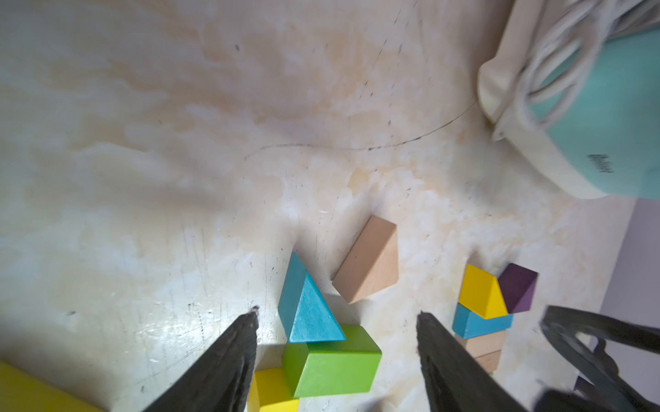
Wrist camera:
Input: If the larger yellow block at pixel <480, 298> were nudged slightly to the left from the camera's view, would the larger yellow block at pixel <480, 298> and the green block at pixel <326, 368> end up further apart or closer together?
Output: closer together
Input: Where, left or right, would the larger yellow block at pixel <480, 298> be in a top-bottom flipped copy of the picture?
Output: right
